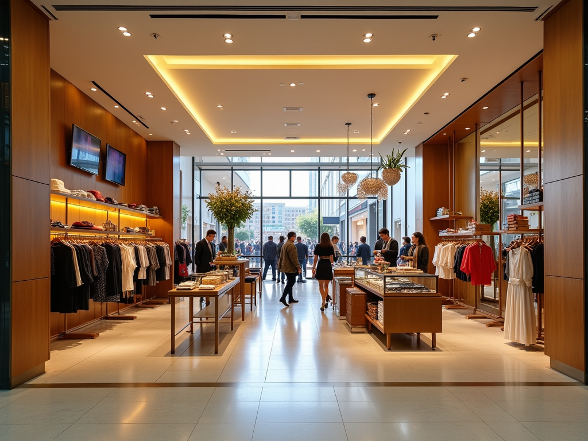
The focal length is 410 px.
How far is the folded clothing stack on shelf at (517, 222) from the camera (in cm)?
606.6
